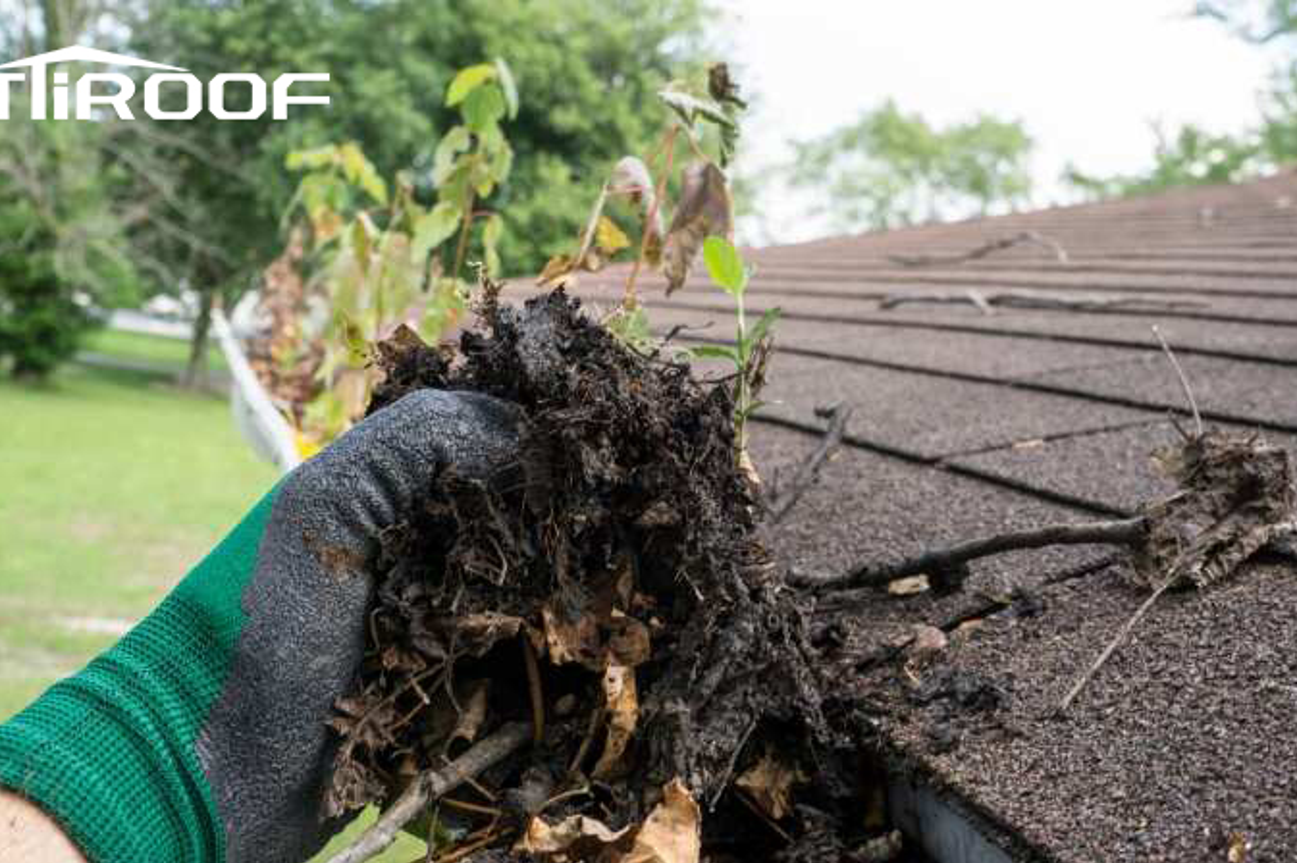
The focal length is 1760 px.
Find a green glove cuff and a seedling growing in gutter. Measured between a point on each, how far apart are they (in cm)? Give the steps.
Green glove cuff: pixel (137, 752), depth: about 51.0 cm
Seedling growing in gutter: pixel (744, 343), depth: about 60.2 cm
Difference in the image plane: about 22.4 cm
Depth difference = 60.2 - 51.0 = 9.2 cm
Distance = sqrt(difference in the image plane^2 + depth difference^2) = sqrt(22.4^2 + 9.2^2) = 24.2 cm
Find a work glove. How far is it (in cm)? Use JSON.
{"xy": [234, 684], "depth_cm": 52.4}
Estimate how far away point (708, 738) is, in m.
0.522
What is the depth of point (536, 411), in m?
0.547
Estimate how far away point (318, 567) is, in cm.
52.6
